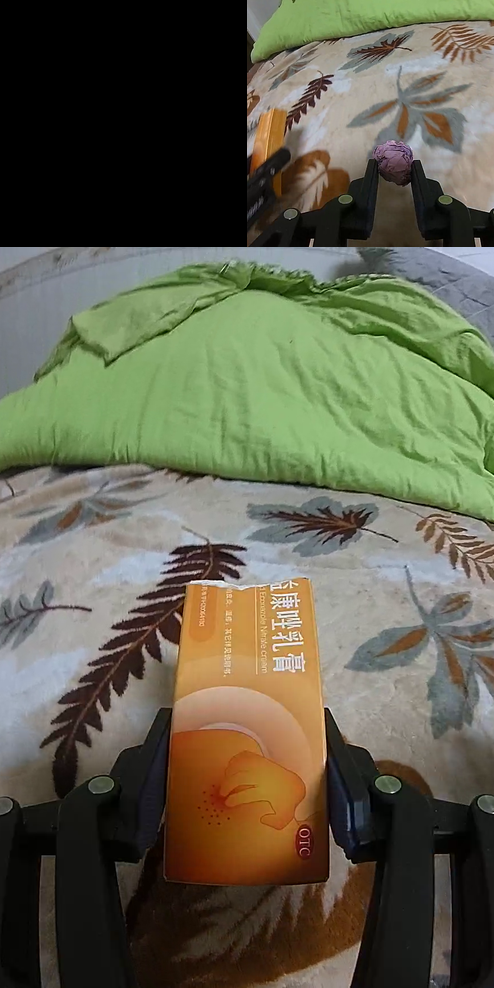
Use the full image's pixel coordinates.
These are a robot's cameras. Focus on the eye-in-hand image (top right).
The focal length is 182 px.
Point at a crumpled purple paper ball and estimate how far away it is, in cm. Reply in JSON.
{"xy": [394, 162], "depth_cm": 11.2}
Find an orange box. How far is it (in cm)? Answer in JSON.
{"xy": [269, 138], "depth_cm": 16.3}
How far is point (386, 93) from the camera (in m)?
0.264
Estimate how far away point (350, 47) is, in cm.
41.0
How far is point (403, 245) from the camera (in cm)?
12.9
